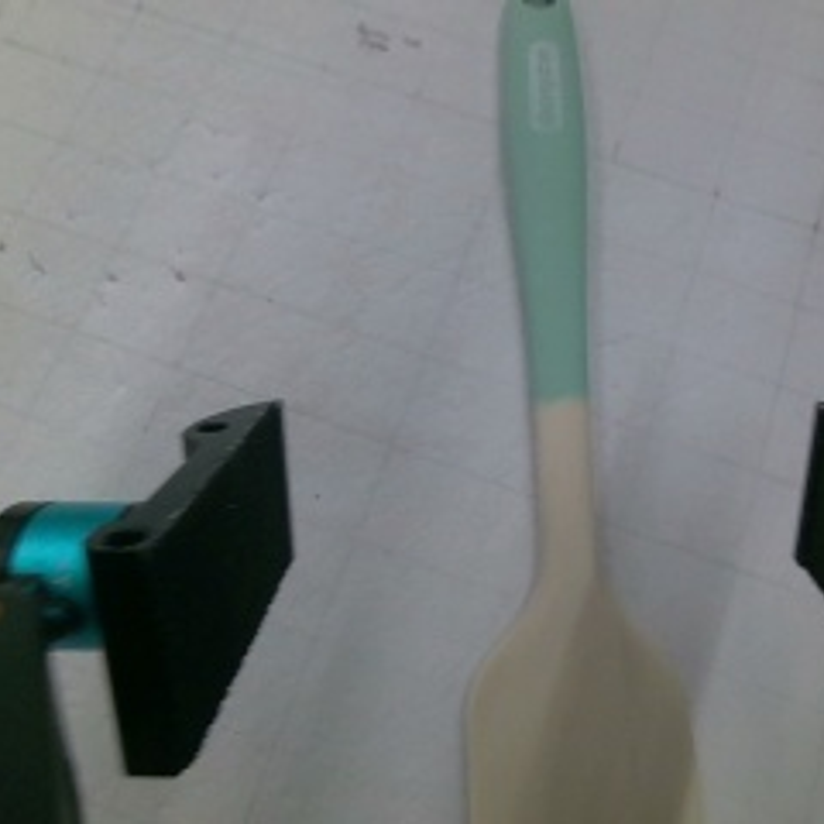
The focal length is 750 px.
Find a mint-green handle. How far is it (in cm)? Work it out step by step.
Location: (540, 104)
Edges: (509, 200), (585, 200)
Size in the image = 585 − 509 = 76 px
Actual size ≈ 1.7 cm
Distance = focal length × actual size / size in the image = 750 × 1.7 / 76 = 16.8 cm
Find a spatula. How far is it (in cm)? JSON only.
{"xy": [581, 750], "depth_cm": 13.6}
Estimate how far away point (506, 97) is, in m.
0.17
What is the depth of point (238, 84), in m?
0.17
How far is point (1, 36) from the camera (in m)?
0.17
